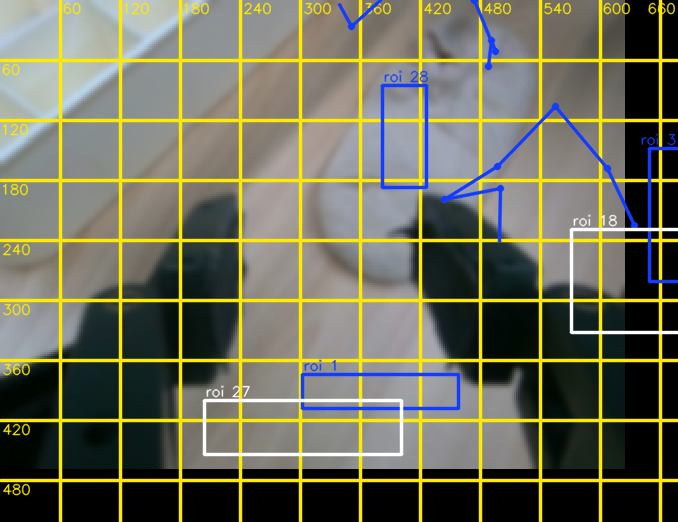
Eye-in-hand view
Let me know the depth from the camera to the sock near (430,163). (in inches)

9.4 inches.

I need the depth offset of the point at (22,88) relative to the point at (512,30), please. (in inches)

-3.8 inches.

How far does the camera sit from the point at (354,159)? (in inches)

9.2 inches.

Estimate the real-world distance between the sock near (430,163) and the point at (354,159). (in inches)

1.7 inches.

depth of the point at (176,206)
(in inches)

8.2 inches.

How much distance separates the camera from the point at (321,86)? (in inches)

9.8 inches.

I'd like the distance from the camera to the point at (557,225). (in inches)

9.3 inches.

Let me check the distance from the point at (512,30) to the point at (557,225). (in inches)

5.7 inches.

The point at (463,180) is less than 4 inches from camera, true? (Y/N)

N.

